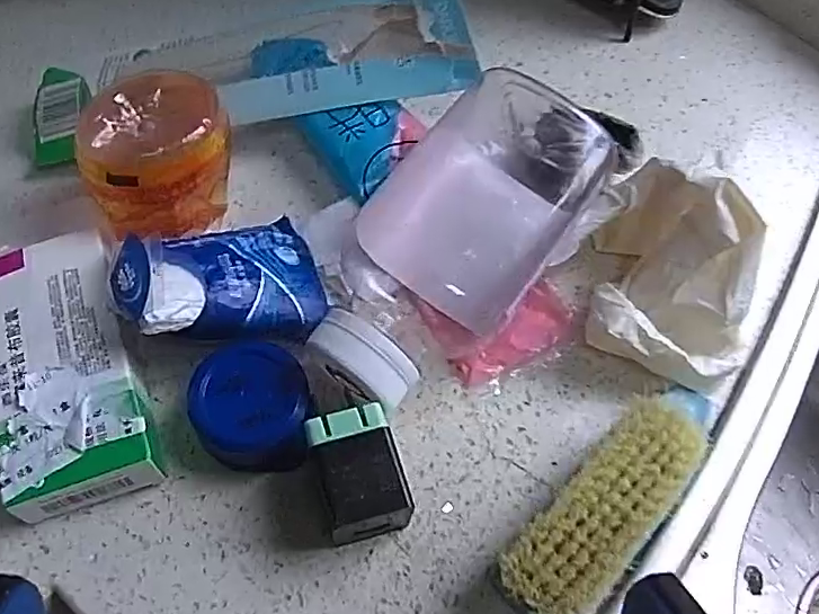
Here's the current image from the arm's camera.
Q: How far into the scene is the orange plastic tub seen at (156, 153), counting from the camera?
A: 23.6 centimetres
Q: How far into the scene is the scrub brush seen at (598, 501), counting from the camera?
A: 20.6 centimetres
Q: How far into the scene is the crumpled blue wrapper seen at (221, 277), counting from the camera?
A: 23.4 centimetres
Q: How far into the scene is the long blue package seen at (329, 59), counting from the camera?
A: 29.1 centimetres
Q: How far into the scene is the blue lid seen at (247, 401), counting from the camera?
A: 23.1 centimetres
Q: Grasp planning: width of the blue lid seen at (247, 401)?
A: 4.4 centimetres
